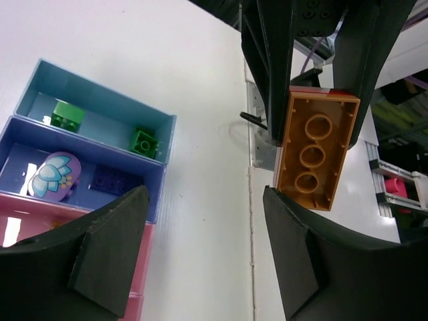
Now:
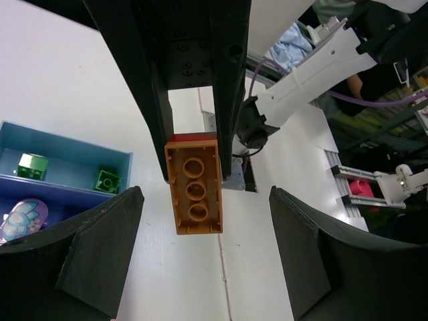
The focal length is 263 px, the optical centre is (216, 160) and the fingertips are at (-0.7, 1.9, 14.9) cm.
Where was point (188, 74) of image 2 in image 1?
[309, 17]
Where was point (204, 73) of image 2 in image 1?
[328, 18]
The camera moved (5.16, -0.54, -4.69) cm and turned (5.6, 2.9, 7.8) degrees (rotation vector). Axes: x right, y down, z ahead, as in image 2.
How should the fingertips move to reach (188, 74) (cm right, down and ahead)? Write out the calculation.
Same point in image 1: (309, 17)
Lens distortion: small
With the camera's turn undone = (309, 17) rotated by (-5.6, -2.9, -7.8) degrees = (273, 41)
Disparity in x = 273 − 188 = 85 px
Pixels from centre = 273 − 216 = 57 px
Depth = (focal length × move right − pixels from centre × move ahead) / disparity = (263 × 5.16 − 57 × (-4.69)) / 85 = (1357.08 − (-267.33)) / 85 = 1624.41 / 85 = 19.1 cm
Right of the camera = (x − centre x) × depth / focal length = (188 − 216) × 19.1 / 263 = -2.0 cm
Down from the camera = (y − centre y) × depth / focal length = (74 − 160) × 19.1 / 263 = -6.2 cm
Offset = (right, down, depth) − fingertips = (-2.0, -6.2, 19.1) − (-0.7, 1.9, 14.9) = (-1.3, -8.1, 4.2) cm
If I closed now, would that point be between the fingertips? no
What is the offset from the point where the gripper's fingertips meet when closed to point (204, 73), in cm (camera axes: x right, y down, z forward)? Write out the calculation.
Same point in image 1: (328, 18)
Lens distortion: small
With the camera's turn undone = (328, 18) rotated by (-5.6, -2.9, -7.8) degrees = (291, 40)
Disparity in x = 291 − 204 = 87 px
Pixels from centre = 291 − 216 = 75 px
Depth = (focal length × move right − pixels from centre × move ahead) / disparity = (263 × 5.16 − 75 × (-4.69)) / 87 = (1357.08 − (-351.75)) / 87 = 1708.83 / 87 = 19.6 cm
Right of the camera = (x − centre x) × depth / focal length = (204 − 216) × 19.6 / 263 = -0.9 cm
Down from the camera = (y − centre y) × depth / focal length = (73 − 160) × 19.6 / 263 = -6.5 cm
Offset = (right, down, depth) − fingertips = (-0.9, -6.5, 19.6) − (-0.7, 1.9, 14.9) = (-0.2, -8.4, 4.7) cm
If I closed now, would that point be between the fingertips? no
